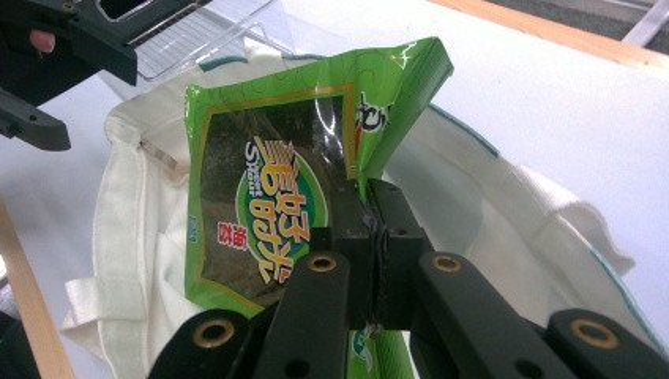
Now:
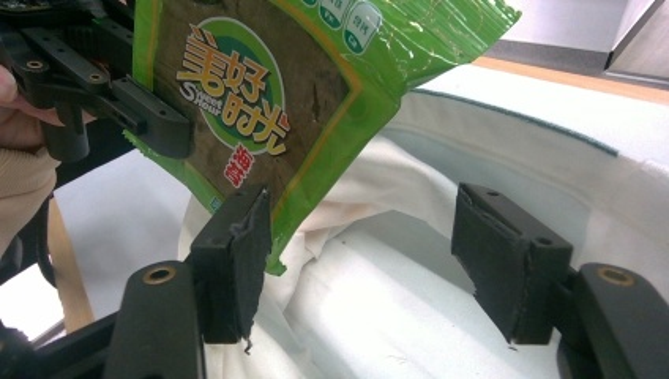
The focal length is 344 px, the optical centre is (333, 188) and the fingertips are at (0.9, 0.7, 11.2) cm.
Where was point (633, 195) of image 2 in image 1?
[507, 192]
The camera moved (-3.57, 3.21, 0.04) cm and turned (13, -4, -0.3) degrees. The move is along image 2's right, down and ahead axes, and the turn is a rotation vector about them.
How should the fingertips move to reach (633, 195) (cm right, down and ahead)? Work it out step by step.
In image 1: (507, 192)
Lens distortion: small
Without the rotation = (507, 192) rotated by (-13, 4, 0.3) degrees = (544, 275)
Disparity in x = 544 - 633 = -89 px
Pixels from centre = 544 - 333 = 211 px
Depth = (focal length · move right - pixels from centre · move ahead) / disparity = (344 · (-3.57) - 211 · 0.04) / (-89) = (-1228.08 - 8.44) / (-89) = -1236.52 / (-89) = 13.9 cm
Right of the camera = (x - centre x) · depth / focal length = (633 - 333) · 13.9 / 344 = 12.1 cm
Down from the camera = (y - centre y) · depth / focal length = (195 - 188) · 13.9 / 344 = 0.3 cm
From the fingertips = (right, down, depth) - fingertips = (12.1, 0.3, 13.9) - (0.9, 0.7, 11.2) = (11.2, -0.4, 2.7) cm
Between the fingers? no
